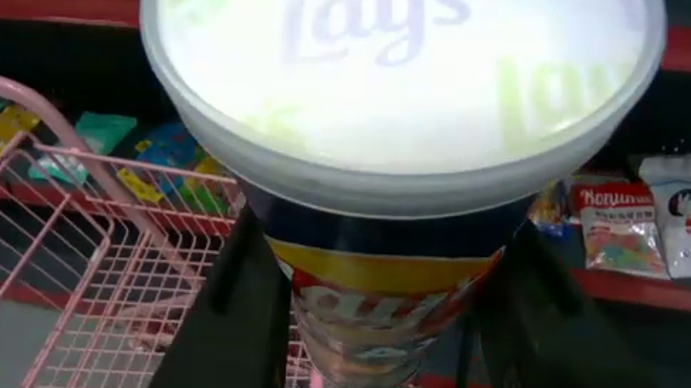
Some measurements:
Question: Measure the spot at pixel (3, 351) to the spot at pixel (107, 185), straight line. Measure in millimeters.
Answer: around 961mm

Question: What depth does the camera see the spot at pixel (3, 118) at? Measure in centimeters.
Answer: around 105.1cm

